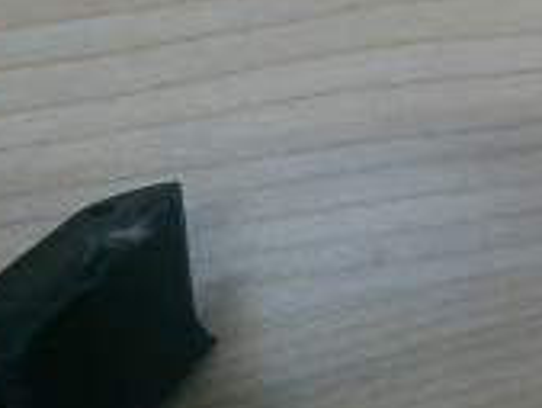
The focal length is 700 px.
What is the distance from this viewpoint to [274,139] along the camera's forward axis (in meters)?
0.117

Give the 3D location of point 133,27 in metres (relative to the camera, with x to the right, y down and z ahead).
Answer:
(-0.024, -0.032, 0.133)

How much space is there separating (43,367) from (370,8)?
85mm

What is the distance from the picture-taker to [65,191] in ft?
0.396

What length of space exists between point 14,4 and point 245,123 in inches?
2.03

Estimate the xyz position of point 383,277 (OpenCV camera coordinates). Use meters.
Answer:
(0.017, 0.011, 0.104)

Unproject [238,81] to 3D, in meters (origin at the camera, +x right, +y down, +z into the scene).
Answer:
(-0.005, -0.021, 0.124)

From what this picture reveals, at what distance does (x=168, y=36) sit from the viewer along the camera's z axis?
0.130 m

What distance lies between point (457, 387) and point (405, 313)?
13 mm

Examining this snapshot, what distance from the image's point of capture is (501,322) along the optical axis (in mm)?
97

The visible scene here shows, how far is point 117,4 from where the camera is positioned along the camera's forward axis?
0.446 feet

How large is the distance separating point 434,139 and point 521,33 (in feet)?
0.088

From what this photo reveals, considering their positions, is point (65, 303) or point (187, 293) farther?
point (187, 293)

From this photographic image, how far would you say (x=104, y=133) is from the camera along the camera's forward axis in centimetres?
12.4

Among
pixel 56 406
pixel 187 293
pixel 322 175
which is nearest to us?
pixel 56 406

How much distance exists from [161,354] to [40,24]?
0.077m

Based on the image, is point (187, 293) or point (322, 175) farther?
point (322, 175)

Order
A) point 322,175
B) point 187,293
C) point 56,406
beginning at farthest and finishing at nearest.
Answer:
point 322,175
point 187,293
point 56,406

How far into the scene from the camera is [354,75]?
120 mm

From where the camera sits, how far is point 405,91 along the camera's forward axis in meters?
0.117

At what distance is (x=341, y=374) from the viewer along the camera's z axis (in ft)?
0.324

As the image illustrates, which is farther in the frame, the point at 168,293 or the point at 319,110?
the point at 319,110

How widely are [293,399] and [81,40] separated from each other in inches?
2.96
